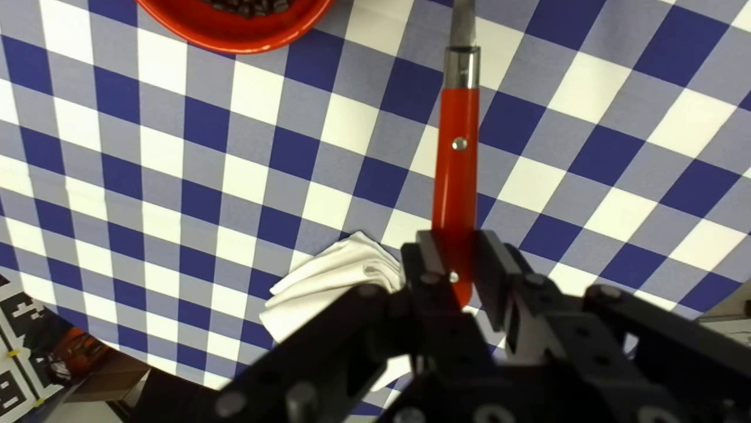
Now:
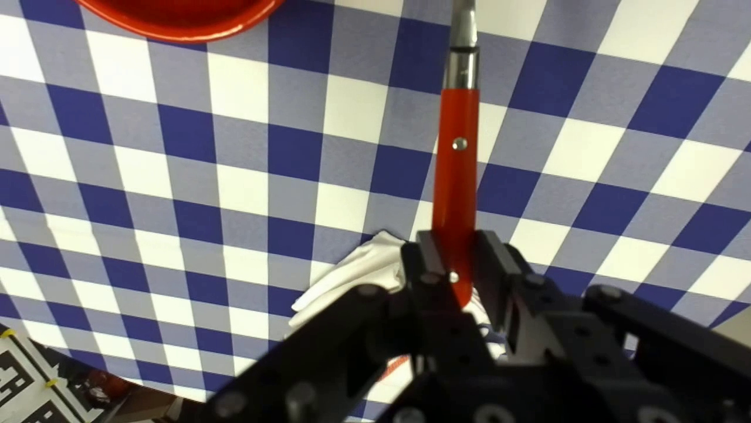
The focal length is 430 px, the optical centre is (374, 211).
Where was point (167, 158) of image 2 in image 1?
[184, 142]
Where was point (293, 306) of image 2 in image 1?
[271, 290]
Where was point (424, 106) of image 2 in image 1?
[406, 129]
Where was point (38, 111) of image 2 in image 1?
[81, 87]
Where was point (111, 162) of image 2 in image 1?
[135, 139]
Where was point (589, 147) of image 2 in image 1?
[537, 182]
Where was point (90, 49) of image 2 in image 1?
[137, 44]
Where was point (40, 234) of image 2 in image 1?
[56, 193]
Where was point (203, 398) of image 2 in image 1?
[173, 370]
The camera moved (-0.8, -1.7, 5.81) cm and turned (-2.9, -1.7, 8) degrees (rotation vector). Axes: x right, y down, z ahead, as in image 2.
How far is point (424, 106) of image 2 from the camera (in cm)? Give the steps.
In image 1: (406, 129)
Lens distortion: small
Corrected for the turn = (406, 129) rotated by (2.9, 1.7, -8) degrees = (406, 101)
Disparity in x = 406 - 424 = -18 px
Pixels from centre = 406 - 374 = 32 px
Depth = (focal length * move right - pixels from centre * move ahead) / disparity = (430 * (-0.8) - 32 * 5.81) / (-18) = (-344 - 185.92) / (-18) = -529.92 / (-18) = 29.4 cm
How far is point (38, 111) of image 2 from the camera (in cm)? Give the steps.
In image 1: (81, 87)
Lens distortion: small
Corrected for the turn = (81, 87) rotated by (2.9, 1.7, -8) degrees = (80, 107)
Disparity in x = 80 - 38 = 42 px
Pixels from centre = 80 - 374 = -294 px
Depth = (focal length * move right - pixels from centre * move ahead) / disparity = (430 * (-0.8) - (-294) * 5.81) / 42 = (-344 - (-1708.14)) / 42 = 1364.14 / 42 = 32.5 cm
